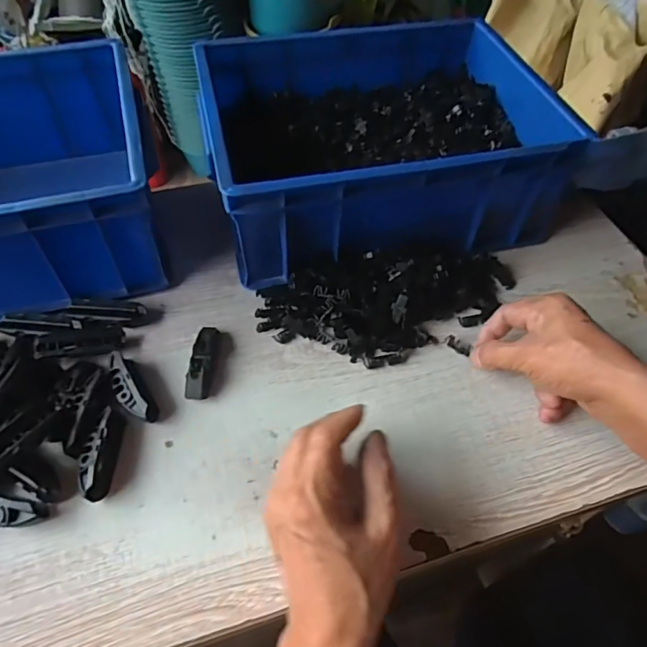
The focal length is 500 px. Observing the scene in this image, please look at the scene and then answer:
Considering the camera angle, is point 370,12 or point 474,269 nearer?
point 474,269

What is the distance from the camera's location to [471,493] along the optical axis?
1.235ft

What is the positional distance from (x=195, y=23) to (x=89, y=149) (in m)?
0.957

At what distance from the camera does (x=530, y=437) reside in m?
0.406

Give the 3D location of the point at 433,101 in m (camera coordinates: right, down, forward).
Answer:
(0.129, -0.260, 0.586)

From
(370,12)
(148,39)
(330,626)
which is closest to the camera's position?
(330,626)

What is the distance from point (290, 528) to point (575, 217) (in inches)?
18.78

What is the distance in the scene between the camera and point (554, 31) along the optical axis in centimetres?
138.0

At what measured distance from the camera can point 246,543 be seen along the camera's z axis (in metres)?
0.355

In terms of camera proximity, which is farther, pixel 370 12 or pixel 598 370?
pixel 370 12

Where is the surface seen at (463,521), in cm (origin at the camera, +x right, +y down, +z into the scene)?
(10.2, 14.4, 36.5)

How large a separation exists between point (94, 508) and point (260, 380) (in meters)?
0.158

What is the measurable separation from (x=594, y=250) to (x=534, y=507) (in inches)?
12.13

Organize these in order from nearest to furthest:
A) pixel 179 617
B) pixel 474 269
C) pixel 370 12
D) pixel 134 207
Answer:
pixel 179 617 < pixel 134 207 < pixel 474 269 < pixel 370 12

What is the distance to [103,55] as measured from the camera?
0.529 meters

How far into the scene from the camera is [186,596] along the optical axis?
1.100 feet

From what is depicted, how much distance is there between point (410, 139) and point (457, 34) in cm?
14.3

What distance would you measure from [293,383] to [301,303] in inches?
3.21

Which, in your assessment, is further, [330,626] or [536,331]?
[536,331]

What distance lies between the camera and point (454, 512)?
1.209 ft

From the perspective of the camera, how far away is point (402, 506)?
37.2 centimetres

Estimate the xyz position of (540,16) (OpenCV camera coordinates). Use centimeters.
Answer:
(59.9, -84.7, 138.0)

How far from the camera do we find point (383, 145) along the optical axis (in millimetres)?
560
